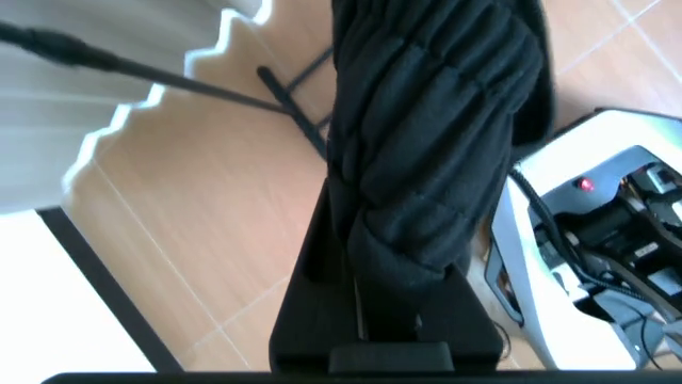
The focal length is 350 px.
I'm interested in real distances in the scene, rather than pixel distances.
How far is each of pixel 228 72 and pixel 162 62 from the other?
0.711 feet

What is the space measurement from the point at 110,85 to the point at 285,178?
0.643 meters

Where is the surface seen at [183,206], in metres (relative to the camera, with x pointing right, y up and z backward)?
(-0.602, -0.055, -1.350)

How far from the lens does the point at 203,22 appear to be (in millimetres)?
1129

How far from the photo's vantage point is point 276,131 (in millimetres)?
1228

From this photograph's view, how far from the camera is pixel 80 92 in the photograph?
1.067 m

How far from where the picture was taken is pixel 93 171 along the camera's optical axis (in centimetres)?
143.3

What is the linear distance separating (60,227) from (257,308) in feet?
2.955

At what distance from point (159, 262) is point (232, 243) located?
1.139 ft

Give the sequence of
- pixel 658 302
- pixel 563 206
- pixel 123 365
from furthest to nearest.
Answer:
1. pixel 123 365
2. pixel 563 206
3. pixel 658 302

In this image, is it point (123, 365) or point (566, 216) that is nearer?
point (566, 216)

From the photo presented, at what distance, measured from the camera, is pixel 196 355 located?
1.383m

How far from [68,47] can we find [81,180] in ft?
4.453

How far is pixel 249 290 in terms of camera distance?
1307mm

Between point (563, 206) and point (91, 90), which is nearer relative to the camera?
point (563, 206)

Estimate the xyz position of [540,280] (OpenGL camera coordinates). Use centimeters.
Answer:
(49.3, -21.4, -84.0)

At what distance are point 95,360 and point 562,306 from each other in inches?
56.78

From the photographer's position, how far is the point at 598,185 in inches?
31.41

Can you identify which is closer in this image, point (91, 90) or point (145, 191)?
point (91, 90)

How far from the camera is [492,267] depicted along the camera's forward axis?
0.885m

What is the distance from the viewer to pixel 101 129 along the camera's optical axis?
1330 millimetres

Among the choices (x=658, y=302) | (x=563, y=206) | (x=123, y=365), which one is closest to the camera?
(x=658, y=302)

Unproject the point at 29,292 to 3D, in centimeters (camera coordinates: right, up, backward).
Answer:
(-104.0, -33.9, -116.0)
